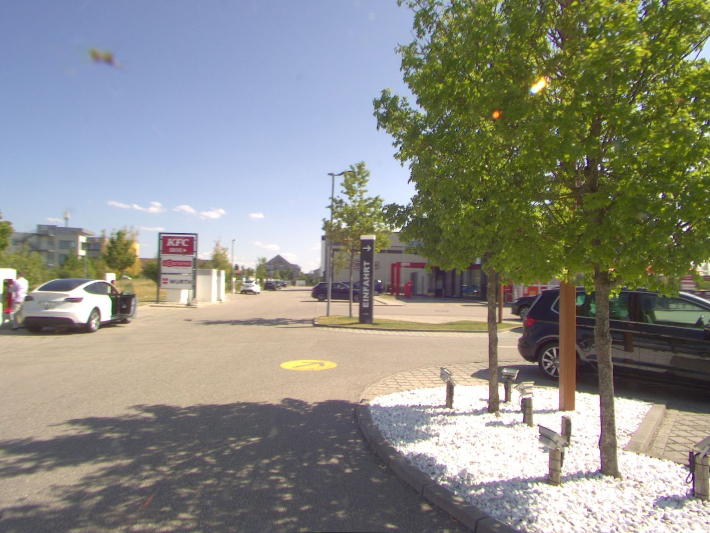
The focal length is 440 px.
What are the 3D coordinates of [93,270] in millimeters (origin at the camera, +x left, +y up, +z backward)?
(46421, -651, -75614)

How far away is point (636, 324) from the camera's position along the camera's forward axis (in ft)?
21.9

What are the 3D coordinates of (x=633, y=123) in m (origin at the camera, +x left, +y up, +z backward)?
(-1.51, 0.75, -2.44)

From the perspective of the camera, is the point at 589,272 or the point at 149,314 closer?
the point at 589,272

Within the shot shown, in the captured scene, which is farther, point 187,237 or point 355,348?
point 187,237

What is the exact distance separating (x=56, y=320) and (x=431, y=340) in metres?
10.9

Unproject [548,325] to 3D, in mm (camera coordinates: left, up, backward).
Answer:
(-3271, -967, -7495)

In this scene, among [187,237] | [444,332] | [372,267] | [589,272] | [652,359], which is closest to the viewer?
[589,272]

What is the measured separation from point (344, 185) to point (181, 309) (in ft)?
41.3

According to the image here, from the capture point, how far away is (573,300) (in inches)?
205

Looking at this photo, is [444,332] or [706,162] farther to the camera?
[444,332]

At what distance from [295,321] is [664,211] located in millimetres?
15212

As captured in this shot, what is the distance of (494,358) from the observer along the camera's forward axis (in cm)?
949

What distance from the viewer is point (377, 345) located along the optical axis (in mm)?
10859

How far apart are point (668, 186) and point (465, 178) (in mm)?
1401

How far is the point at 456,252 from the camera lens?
14.5 ft

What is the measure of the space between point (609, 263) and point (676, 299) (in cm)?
57

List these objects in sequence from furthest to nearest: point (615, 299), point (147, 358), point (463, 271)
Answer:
1. point (147, 358)
2. point (463, 271)
3. point (615, 299)

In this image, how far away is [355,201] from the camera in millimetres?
17834

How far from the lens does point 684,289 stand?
119 inches

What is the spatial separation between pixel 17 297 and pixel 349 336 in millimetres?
10468

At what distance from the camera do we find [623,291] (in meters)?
3.48

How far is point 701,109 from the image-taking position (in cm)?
237
